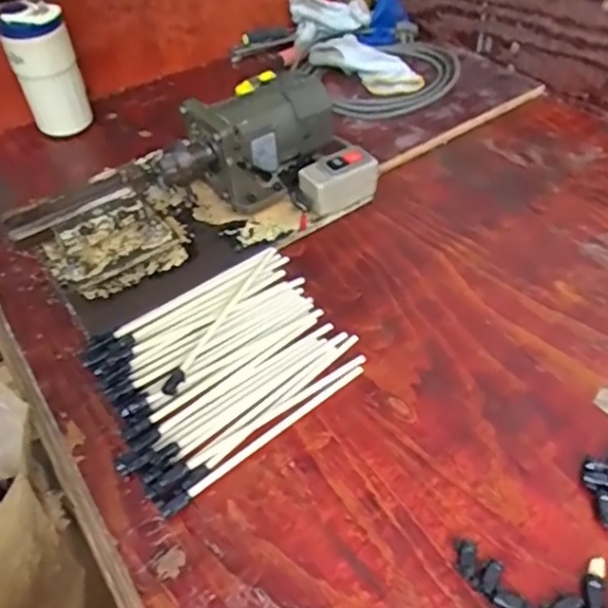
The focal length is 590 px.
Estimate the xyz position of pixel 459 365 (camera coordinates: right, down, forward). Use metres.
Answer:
(0.136, 0.054, 0.519)

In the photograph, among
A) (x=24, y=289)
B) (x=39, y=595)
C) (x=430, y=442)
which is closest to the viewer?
(x=430, y=442)

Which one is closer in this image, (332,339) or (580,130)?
(332,339)

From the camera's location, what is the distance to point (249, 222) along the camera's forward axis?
2.166ft

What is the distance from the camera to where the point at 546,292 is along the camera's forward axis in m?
0.570

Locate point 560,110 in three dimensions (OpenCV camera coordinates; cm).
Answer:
(34.2, -25.8, 79.3)

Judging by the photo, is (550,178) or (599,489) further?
(550,178)

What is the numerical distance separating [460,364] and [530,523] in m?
0.146

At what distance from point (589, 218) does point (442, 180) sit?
0.167 m

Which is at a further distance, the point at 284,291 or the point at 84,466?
the point at 284,291

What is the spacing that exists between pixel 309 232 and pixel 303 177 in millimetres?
62

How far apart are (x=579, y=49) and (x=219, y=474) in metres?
0.690

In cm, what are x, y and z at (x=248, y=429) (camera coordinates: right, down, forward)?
(-4.5, 10.3, 48.4)

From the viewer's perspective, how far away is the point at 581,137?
2.429 ft

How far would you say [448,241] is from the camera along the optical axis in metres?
0.635

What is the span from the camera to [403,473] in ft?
1.486

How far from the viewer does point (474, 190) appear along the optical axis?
27.22 inches

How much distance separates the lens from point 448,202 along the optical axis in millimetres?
679

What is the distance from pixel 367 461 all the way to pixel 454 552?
0.297 feet

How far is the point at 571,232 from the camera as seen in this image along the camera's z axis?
0.631 m

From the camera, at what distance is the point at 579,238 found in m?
0.619

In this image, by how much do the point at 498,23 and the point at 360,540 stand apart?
739 mm

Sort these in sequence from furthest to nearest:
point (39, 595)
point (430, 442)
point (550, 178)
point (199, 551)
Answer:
point (550, 178)
point (39, 595)
point (430, 442)
point (199, 551)
